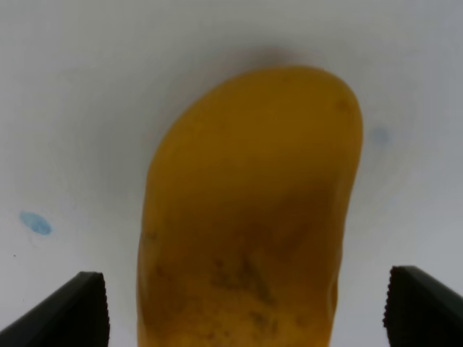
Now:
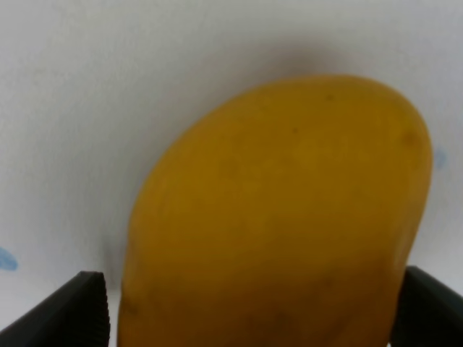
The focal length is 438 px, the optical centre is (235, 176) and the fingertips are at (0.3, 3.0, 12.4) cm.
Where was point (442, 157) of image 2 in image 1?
[382, 134]
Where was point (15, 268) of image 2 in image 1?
[49, 233]
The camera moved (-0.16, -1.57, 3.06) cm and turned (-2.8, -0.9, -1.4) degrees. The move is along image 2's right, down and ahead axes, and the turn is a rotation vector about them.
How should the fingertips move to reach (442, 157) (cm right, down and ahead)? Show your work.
Match in image 1: (382, 134)
Lens distortion: small
With the camera's turn undone = (382, 134) rotated by (2.8, 0.9, 1.4) degrees = (392, 116)
Shift in x = 392 - 442 = -50 px
Pixels from centre = 392 - 235 = 157 px
Depth = (focal length * move right - pixels from centre * move ahead) / shift = (438 * (-0.16) - 157 * 3.06) / (-50) = (-70.08 - 480.42) / (-50) = -550.5 / (-50) = 11.0 cm
Right of the camera = (x - centre x) * depth / focal length = (442 - 235) * 11.0 / 438 = 5.2 cm
Down from the camera = (y - centre y) * depth / focal length = (157 - 176) * 11.0 / 438 = -0.5 cm
Offset = (right, down, depth) - fingertips = (5.2, -0.5, 11.0) - (0.3, 3.0, 12.4) = (4.9, -3.5, -1.4) cm
Would closing now pinch that exact spot? no
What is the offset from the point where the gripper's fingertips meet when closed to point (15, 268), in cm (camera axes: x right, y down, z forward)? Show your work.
Match in image 1: (49, 233)
Lens distortion: small
With the camera's turn undone = (49, 233) rotated by (2.8, 0.9, 1.4) degrees = (57, 207)
Shift in y = 207 - 268 = -61 px
Pixels from centre = 207 - 176 = 31 px
Depth = (focal length * move down - pixels from centre * move ahead) / shift = (438 * (-1.57) - 31 * 3.06) / (-61) = (-687.66 - 94.86) / (-61) = -782.52 / (-61) = 12.8 cm
Right of the camera = (x - centre x) * depth / focal length = (15 - 235) * 12.8 / 438 = -6.4 cm
Down from the camera = (y - centre y) * depth / focal length = (268 - 176) * 12.8 / 438 = 2.7 cm
Offset = (right, down, depth) - fingertips = (-6.4, 2.7, 12.8) - (0.3, 3.0, 12.4) = (-6.7, -0.3, 0.4) cm
Would closing now pinch that exact spot? no
